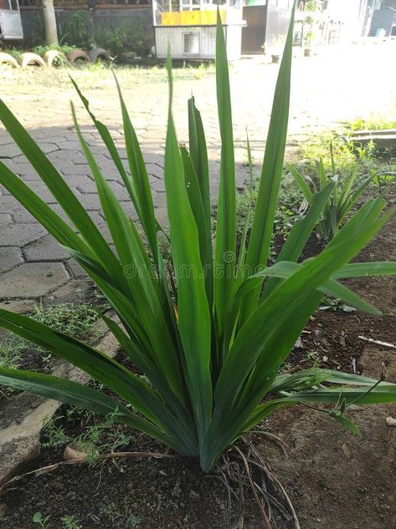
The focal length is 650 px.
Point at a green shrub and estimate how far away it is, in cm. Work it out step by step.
Pixel: (338, 195)
Edge pixels: (331, 145), (333, 236)
Size in pixels = sqrt((333 - 331)**2 + (236 - 145)**2) = 91 px
Real size ~ 35.3 cm
Depth = focal length * real size / size in pixels = 650 * 35.3 / 91 = 252.1 cm
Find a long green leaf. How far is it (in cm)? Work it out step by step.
Pixel: (188, 281)
Edge pixels: (168, 53), (202, 441)
Size in pixels = sqrt((202 - 168)**2 + (441 - 53)**2) = 389 px
Real size ~ 76.3 cm
Depth = focal length * real size / size in pixels = 650 * 76.3 / 389 = 127.5 cm
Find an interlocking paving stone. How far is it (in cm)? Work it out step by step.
Pixel: (44, 251)
Edge pixels: (23, 251), (64, 250)
Size in pixels = sqrt((64 - 23)**2 + (251 - 250)**2) = 41 px
Real size ~ 17.2 cm
Depth = focal length * real size / size in pixels = 650 * 17.2 / 41 = 272.7 cm
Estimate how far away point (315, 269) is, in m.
1.145
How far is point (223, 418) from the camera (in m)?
1.463
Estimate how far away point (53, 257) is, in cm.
262.2
